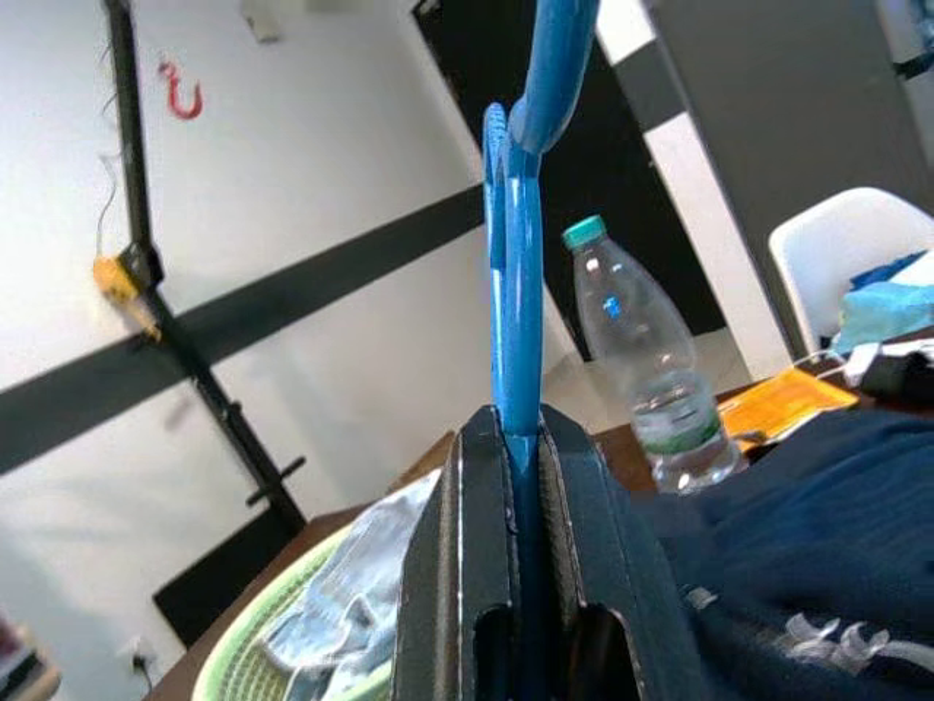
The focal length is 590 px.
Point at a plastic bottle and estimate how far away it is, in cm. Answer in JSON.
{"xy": [637, 335], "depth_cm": 49.7}
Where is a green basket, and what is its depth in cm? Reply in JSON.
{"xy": [238, 672], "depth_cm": 52.7}
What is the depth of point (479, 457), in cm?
8.8
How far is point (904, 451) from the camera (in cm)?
31.8
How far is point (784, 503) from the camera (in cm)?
30.8
